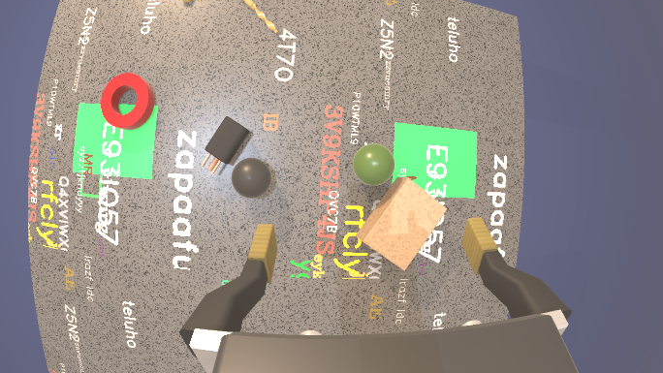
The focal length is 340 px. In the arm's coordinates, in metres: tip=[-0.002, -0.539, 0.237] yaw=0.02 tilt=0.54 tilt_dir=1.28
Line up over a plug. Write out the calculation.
Plug: pixel (225, 142)
Spot straight below the gripper: (311, 195)
Error right in the picture ≈ -0.084 m
Error up in the picture ≈ 0.055 m
Picture right, in the arm's axes = (cos(yaw), sin(yaw)) = (cos(0.02), sin(0.02)) = (1.000, 0.020)
Picture up, in the arm's axes = (-sin(yaw), cos(yaw)) = (-0.020, 1.000)
Move = error right × picture right + error up × picture up = -0.084 × (1.000, 0.020) + 0.055 × (-0.020, 1.000) = (-0.085, 0.053) m
Target = tip + move = (-0.002, -0.539) + (-0.085, 0.053) = (-0.087, -0.486) m
Distance to move = √((-0.085)² + 0.053²) = 0.100 m
Already lined up (within 0.02 m)? 0.100 ≥ 0.02, so no
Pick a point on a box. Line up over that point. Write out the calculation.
Box: pixel (401, 222)
Spot straight below the gripper: (311, 195)
Error right in the picture ≈ 0.085 m
Error up in the picture ≈ -0.028 m
Picture right, in the arm's axes = (cos(yaw), sin(yaw)) = (cos(0.02), sin(0.02)) = (1.000, 0.020)
Picture up, in the arm's axes = (-sin(yaw), cos(yaw)) = (-0.020, 1.000)
Move = error right × picture right + error up × picture up = 0.085 × (1.000, 0.020) + (-0.028) × (-0.020, 1.000) = (0.086, -0.026) m
Target = tip + move = (-0.002, -0.539) + (0.086, -0.026) = (0.084, -0.565) m
Distance to move = √(0.086² + (-0.026)²) = 0.090 m
Already lined up (within 0.02 m)? 0.090 ≥ 0.02, so no
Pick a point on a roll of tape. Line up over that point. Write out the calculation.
Roll of tape: pixel (114, 98)
Spot straight below the gripper: (311, 195)
Error right in the picture ≈ -0.215 m
Error up in the picture ≈ 0.108 m
Picture right, in the arm's axes = (cos(yaw), sin(yaw)) = (cos(0.02), sin(0.02)) = (1.000, 0.020)
Picture up, in the arm's axes = (-sin(yaw), cos(yaw)) = (-0.020, 1.000)
Move = error right × picture right + error up × picture up = -0.215 × (1.000, 0.020) + 0.108 × (-0.020, 1.000) = (-0.217, 0.104) m
Target = tip + move = (-0.002, -0.539) + (-0.217, 0.104) = (-0.219, -0.435) m
Distance to move = √((-0.217)² + 0.104²) = 0.241 m
Already lined up (within 0.02 m)? 0.241 ≥ 0.02, so no
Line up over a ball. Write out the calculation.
Ball: pixel (251, 177)
Spot straight below the gripper: (311, 195)
Error right in the picture ≈ -0.059 m
Error up in the picture ≈ 0.020 m
Picture right, in the arm's axes = (cos(yaw), sin(yaw)) = (cos(0.02), sin(0.02)) = (1.000, 0.020)
Picture up, in the arm's axes = (-sin(yaw), cos(yaw)) = (-0.020, 1.000)
Move = error right × picture right + error up × picture up = -0.059 × (1.000, 0.020) + 0.020 × (-0.020, 1.000) = (-0.059, 0.019) m
Target = tip + move = (-0.002, -0.539) + (-0.059, 0.019) = (-0.061, -0.520) m
Distance to move = √((-0.059)² + 0.019²) = 0.062 m
Already lined up (within 0.02 m)? 0.062 ≥ 0.02, so no
